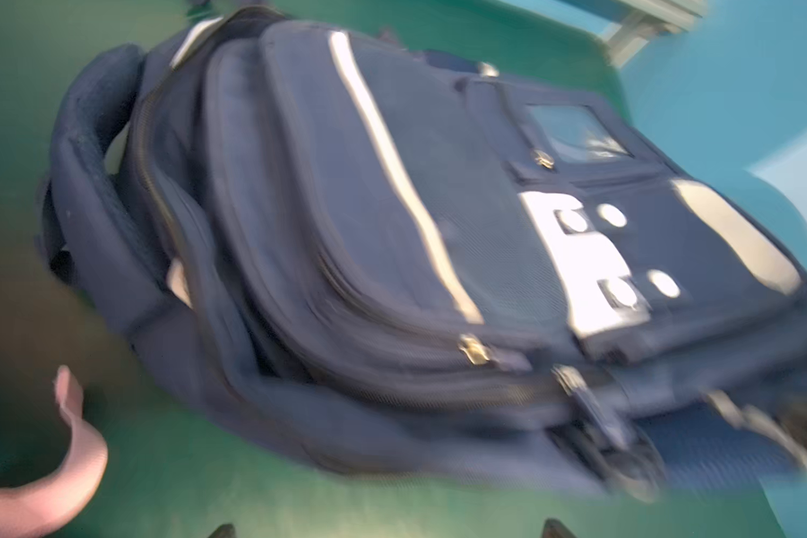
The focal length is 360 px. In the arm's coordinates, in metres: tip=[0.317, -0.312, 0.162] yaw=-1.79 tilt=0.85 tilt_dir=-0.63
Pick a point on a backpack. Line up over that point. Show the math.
Backpack: pixel (381, 223)
Going straight down, the gripper lands at: (292, 461)
Offset right in the image: about 0.012 m
Offset up in the image: about 0.102 m
Image right, in the arm's axes = (cos(yaw), sin(yaw)) = (cos(-1.79), sin(-1.79)) = (-0.217, -0.976)
Image up, in the arm's axes = (-sin(yaw), cos(yaw)) = (0.976, -0.217)
Move = offset right * image right + offset up * image up = 0.012 * (-0.217, -0.976) + 0.102 * (0.976, -0.217) = (0.097, -0.034) m
Goal = tip + move = (0.317, -0.312) + (0.097, -0.034) = (0.414, -0.346) m
Distance to move = sqrt(0.097^2 + (-0.034)^2) = 0.103 m
Already lined up (within 0.02 m)? 0.103 >= 0.02, so no
